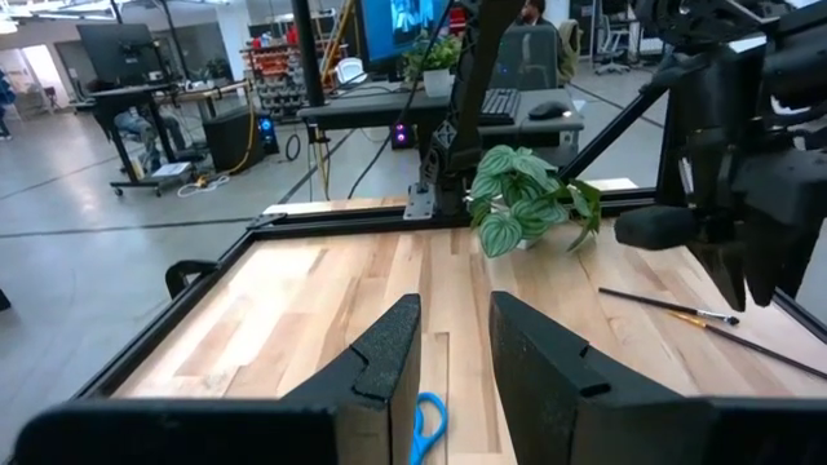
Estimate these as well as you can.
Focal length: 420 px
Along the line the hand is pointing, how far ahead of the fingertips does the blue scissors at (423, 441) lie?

6.7 in

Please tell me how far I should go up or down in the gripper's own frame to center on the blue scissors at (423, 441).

8.7 in down

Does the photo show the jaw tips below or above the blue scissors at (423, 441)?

above

